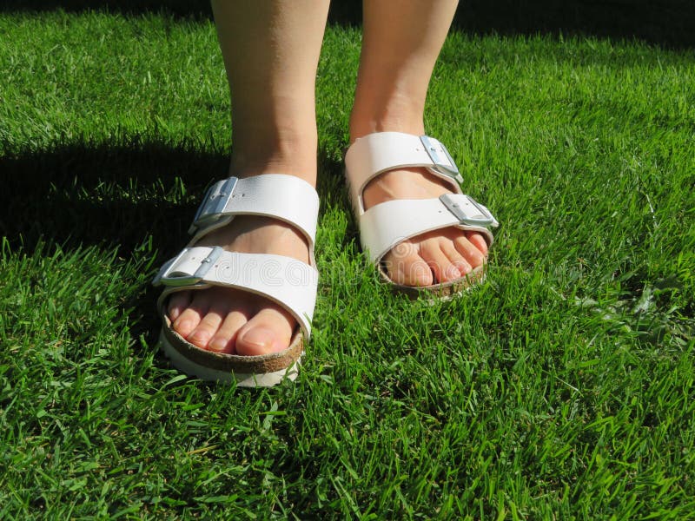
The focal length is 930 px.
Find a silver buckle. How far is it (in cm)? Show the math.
Location: (188, 278)
Endpoints: (153, 284), (223, 251)
Apparent size = sqrt((223 - 153)**2 + (284 - 251)**2) = 77 px
Physical size ~ 5.2 cm
Distance from the camera = focal length * physical size / apparent size = 930 * 5.2 / 77 = 62.8 cm
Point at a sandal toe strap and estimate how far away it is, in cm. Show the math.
Location: (420, 220)
Endpoints: (360, 230), (487, 209)
Apparent size = sqrt((487 - 360)**2 + (230 - 209)**2) = 129 px
Physical size ~ 9.8 cm
Distance from the camera = focal length * physical size / apparent size = 930 * 9.8 / 129 = 70.7 cm
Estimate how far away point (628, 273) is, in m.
0.731
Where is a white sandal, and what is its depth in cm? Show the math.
Location: (245, 276)
Endpoints: (221, 380), (269, 174)
Apparent size = sqrt((269 - 221)**2 + (380 - 174)**2) = 212 px
Physical size ~ 14.4 cm
Distance from the camera = focal length * physical size / apparent size = 930 * 14.4 / 212 = 63.2 cm
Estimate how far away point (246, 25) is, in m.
0.628
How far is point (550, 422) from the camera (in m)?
0.583
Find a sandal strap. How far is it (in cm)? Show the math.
Location: (244, 277)
Endpoints: (164, 265), (315, 289)
Apparent size = sqrt((315 - 164)**2 + (289 - 265)**2) = 153 px
Physical size ~ 10.3 cm
Distance from the camera = focal length * physical size / apparent size = 930 * 10.3 / 153 = 62.6 cm
